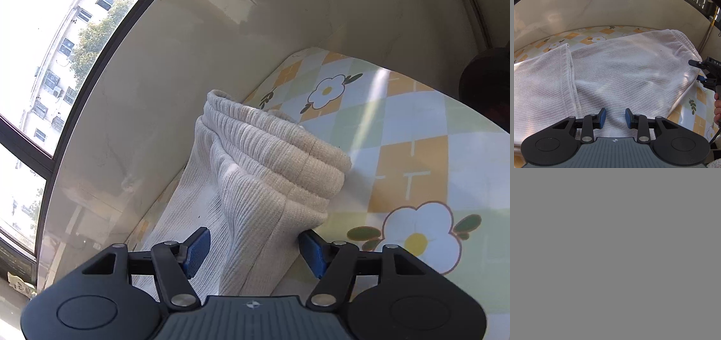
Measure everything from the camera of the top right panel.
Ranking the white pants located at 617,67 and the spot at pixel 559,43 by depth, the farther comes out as the spot at pixel 559,43.
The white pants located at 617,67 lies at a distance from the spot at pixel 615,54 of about 4.4 centimetres.
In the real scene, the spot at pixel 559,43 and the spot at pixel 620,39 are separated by 23.2 centimetres, point to point.
